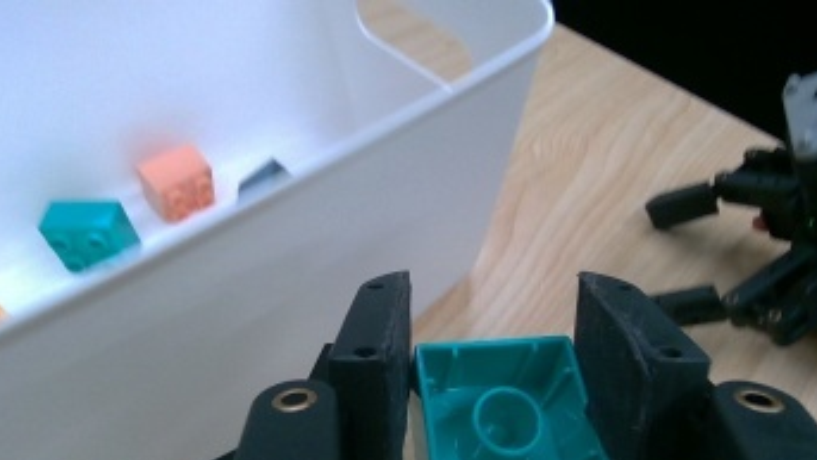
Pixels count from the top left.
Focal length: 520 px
the orange block @ (175,172) grip opening (inches)	1.4
the orange block @ (175,172) camera range (inches)	10.7
sensor-to-small teal brick @ (86,230) distance (inches)	9.6
Distance (the small teal brick @ (86,230), the orange block @ (175,172)) (inches)	2.0
